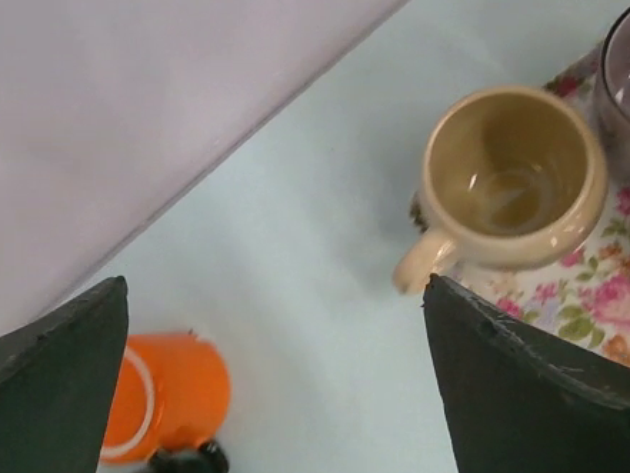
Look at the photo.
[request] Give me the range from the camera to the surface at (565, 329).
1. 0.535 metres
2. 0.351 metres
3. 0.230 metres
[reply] 2
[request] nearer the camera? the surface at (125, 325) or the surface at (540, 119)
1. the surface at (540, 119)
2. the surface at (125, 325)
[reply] 2
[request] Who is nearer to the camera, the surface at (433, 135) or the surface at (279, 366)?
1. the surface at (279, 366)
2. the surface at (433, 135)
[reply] 2
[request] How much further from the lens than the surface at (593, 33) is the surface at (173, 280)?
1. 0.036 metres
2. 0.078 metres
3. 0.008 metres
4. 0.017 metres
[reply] 2
